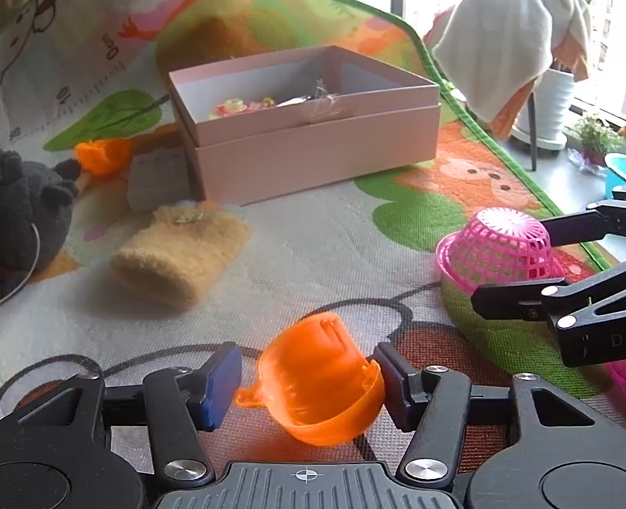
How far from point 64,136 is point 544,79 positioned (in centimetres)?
172.2

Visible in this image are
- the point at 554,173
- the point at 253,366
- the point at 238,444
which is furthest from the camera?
the point at 554,173

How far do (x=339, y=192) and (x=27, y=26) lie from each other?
2.077ft

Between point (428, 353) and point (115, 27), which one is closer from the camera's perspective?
point (428, 353)

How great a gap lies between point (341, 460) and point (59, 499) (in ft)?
0.37

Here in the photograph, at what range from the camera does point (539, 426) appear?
0.07m

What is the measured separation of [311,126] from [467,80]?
105.3 centimetres

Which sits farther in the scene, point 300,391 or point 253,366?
point 253,366

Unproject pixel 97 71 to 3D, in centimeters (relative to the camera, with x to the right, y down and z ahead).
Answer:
(-31.0, -26.4, 48.9)

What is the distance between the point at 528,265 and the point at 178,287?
0.567 feet

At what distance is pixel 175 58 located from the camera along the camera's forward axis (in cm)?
47.2

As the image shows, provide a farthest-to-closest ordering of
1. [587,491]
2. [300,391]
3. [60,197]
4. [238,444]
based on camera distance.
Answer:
[60,197], [238,444], [300,391], [587,491]

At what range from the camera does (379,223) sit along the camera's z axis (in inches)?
10.66

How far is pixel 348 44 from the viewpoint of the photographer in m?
0.48

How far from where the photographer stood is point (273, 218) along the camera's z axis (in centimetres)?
27.4

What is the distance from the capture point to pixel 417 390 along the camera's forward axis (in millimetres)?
100

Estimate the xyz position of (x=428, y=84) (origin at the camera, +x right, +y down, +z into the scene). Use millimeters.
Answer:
(94, -138, 305)

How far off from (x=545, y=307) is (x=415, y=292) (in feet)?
0.26

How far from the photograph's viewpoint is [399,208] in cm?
28.4

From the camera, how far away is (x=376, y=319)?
202 millimetres

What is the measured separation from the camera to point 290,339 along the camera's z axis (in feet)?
0.44

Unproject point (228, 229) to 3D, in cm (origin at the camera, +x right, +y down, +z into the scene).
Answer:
(-5.0, -1.5, 23.9)
